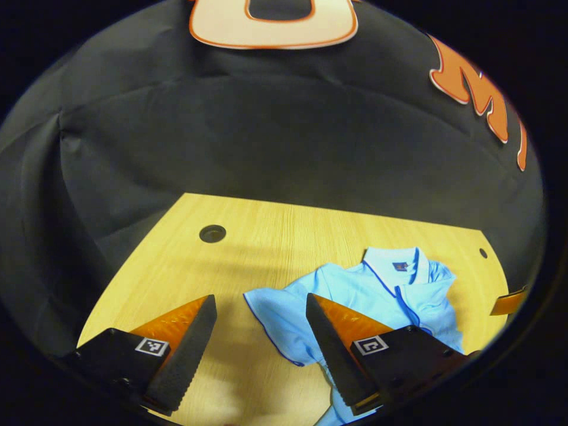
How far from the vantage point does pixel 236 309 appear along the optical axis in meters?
0.226

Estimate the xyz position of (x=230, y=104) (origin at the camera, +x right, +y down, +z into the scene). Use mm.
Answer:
(-101, -254, 317)

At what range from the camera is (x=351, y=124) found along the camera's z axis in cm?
34.0

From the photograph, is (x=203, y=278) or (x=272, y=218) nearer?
(x=203, y=278)

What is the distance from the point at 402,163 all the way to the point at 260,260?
405mm

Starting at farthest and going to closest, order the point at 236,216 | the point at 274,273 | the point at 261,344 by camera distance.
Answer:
the point at 236,216 > the point at 274,273 > the point at 261,344

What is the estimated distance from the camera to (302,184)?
0.459m

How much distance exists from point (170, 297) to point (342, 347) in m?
0.255

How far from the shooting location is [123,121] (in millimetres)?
255

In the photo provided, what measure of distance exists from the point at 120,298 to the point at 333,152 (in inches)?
20.44

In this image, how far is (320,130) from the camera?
35.8 centimetres

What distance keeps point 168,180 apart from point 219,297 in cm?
36.7

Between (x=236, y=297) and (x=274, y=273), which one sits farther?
(x=274, y=273)

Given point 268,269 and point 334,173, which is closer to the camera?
point 268,269

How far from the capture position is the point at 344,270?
30.2 centimetres

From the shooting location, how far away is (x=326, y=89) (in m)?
0.284

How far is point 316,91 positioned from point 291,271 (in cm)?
37.7

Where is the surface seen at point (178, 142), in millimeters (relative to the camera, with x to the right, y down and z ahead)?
(-235, -189, 359)

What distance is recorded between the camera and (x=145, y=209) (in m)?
0.423

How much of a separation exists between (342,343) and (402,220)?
50.4 centimetres

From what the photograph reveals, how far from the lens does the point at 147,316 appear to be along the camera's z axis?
177 millimetres

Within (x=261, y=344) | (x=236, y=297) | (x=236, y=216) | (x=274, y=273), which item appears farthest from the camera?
(x=236, y=216)

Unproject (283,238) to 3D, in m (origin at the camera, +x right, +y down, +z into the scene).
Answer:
(0.000, 0.056, 0.367)
